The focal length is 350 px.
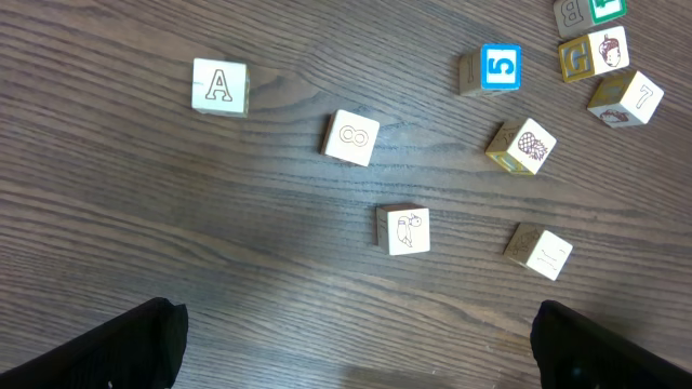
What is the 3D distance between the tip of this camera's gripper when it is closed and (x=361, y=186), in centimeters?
17.2

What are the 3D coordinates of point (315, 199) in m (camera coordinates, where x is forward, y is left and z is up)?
(0.256, 0.024, -0.003)

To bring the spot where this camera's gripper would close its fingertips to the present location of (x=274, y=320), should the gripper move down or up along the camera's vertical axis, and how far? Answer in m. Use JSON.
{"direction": "down", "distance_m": 0.058}

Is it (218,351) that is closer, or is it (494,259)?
(218,351)

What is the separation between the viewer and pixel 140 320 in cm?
8.3

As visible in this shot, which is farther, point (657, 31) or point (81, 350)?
point (657, 31)

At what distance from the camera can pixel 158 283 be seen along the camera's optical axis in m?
0.241

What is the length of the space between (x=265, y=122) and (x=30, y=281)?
18.4 cm

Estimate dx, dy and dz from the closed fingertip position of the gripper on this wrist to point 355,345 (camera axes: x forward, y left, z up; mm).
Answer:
(177, -7, -83)

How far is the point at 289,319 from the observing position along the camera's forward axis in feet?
0.856

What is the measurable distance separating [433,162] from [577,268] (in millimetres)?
166

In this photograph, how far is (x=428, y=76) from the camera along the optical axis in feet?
0.866

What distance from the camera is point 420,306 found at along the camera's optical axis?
0.917ft

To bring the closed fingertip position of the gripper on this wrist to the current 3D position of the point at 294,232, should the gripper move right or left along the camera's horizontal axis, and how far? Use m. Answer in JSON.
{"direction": "left", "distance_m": 0.038}

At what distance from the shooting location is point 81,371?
0.219 ft

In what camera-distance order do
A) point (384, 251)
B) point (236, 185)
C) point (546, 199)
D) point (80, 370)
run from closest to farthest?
point (80, 370)
point (236, 185)
point (384, 251)
point (546, 199)

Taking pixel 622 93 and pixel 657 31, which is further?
pixel 657 31

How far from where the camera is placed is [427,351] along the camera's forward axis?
28.5 centimetres

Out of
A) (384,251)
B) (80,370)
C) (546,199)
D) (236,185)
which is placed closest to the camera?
(80,370)

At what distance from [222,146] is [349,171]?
0.091 m

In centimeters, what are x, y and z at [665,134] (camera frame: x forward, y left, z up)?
(30.9, -28.3, 5.4)

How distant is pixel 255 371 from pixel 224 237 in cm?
10.4

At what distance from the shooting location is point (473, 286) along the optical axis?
287mm

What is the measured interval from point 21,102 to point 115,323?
0.223 metres

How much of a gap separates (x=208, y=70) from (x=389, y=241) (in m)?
0.156

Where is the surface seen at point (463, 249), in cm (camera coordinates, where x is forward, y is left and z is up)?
(28.2, -9.3, -4.3)

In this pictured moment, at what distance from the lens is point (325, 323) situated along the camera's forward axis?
0.266 metres
